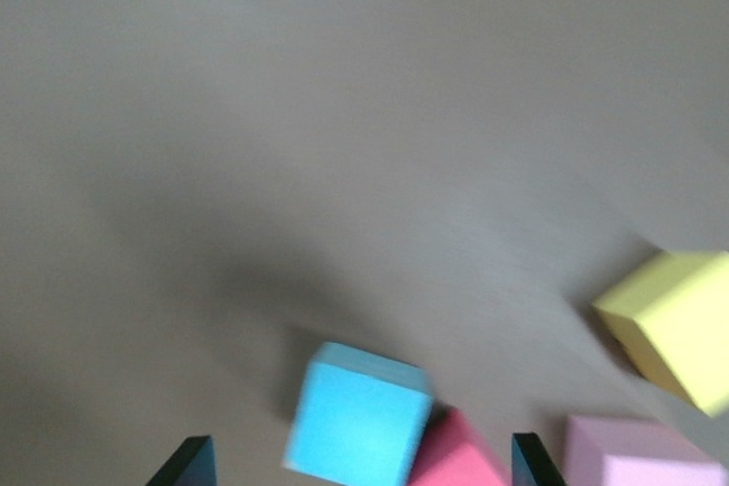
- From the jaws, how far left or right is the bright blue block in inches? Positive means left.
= +0.2
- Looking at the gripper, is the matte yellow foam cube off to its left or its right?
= right
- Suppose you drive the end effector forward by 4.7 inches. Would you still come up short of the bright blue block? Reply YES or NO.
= NO
